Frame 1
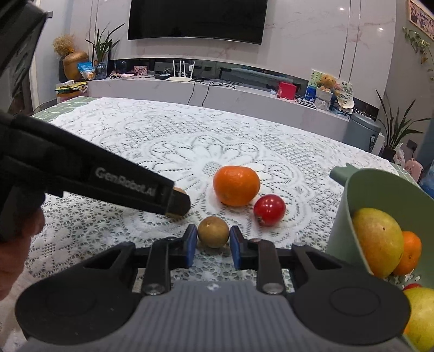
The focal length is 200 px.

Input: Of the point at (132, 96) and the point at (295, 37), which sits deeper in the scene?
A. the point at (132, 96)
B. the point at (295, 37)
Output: A
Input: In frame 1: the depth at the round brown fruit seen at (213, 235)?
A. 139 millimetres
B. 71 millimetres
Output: A
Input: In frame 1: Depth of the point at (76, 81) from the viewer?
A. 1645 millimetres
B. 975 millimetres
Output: A
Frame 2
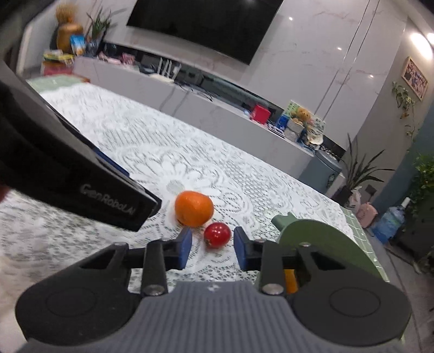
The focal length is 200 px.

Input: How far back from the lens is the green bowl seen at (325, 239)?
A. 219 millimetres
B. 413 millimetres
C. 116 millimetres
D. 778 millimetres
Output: A
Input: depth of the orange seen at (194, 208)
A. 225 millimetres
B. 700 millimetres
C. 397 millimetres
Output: A
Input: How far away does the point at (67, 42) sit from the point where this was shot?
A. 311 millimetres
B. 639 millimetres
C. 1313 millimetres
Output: C
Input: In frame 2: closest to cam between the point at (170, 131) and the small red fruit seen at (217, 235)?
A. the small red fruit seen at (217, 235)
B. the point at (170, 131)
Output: A
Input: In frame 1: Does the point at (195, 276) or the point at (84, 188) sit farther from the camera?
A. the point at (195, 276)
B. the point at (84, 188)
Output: A
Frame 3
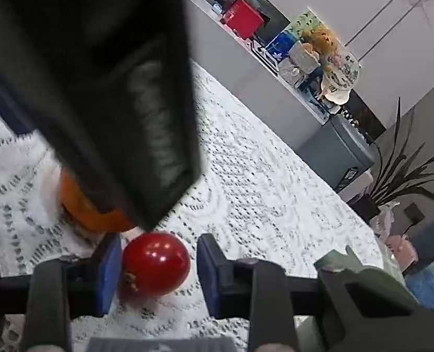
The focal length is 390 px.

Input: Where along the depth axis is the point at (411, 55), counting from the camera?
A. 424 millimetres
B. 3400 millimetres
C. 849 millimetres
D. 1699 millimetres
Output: D
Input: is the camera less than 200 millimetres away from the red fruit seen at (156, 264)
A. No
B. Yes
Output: B
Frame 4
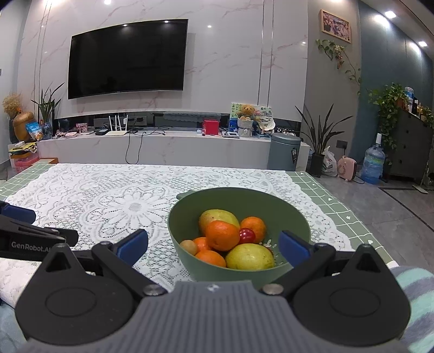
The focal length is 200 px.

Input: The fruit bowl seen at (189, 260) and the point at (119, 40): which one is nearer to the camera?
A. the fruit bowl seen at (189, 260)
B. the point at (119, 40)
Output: A
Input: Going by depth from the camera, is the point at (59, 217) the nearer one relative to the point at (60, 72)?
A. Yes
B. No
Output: A
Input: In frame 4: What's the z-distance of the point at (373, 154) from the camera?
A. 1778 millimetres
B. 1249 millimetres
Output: A
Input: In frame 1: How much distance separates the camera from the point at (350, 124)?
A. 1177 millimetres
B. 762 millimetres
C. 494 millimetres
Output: A
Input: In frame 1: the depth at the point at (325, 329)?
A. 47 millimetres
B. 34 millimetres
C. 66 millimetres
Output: B
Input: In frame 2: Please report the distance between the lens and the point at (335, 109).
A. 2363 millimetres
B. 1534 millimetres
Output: B
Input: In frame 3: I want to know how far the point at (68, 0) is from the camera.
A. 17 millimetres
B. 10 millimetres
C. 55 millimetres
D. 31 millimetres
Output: D
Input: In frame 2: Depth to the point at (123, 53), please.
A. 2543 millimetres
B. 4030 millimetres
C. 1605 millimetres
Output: C
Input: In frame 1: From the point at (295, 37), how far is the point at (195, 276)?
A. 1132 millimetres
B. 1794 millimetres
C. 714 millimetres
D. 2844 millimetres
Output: B
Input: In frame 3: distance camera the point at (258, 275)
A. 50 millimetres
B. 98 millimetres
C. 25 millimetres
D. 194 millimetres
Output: B
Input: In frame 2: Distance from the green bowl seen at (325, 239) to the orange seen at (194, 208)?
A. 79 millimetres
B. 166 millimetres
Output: B
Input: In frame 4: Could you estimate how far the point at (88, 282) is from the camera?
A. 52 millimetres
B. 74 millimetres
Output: A
